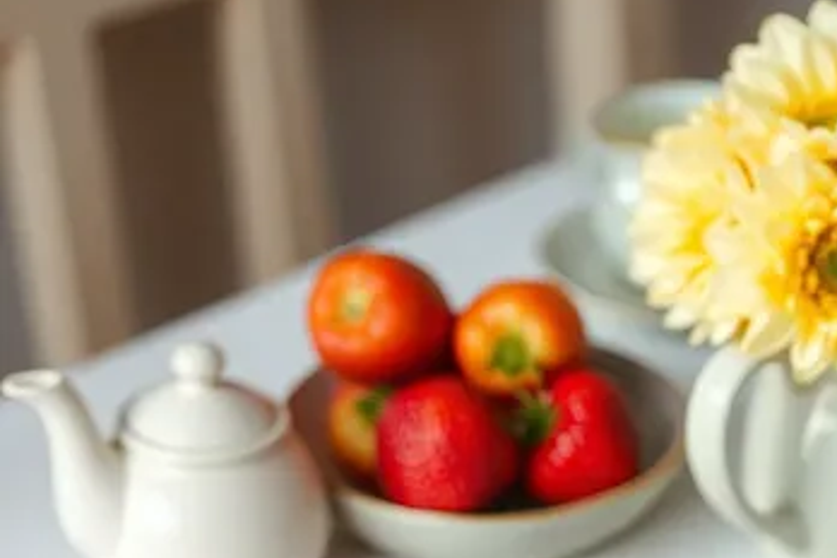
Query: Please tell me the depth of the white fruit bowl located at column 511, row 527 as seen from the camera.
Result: It's about 95.7 cm away.
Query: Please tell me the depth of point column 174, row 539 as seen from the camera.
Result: It's about 93.3 cm away.
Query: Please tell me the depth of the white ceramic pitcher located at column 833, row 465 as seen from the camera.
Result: It's about 92.9 cm away.
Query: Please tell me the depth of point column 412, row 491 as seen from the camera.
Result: It's about 96.8 cm away.
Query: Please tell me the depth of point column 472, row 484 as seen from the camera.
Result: It's about 96.4 cm away.
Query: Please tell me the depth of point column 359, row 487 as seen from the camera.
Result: It's about 100.0 cm away.
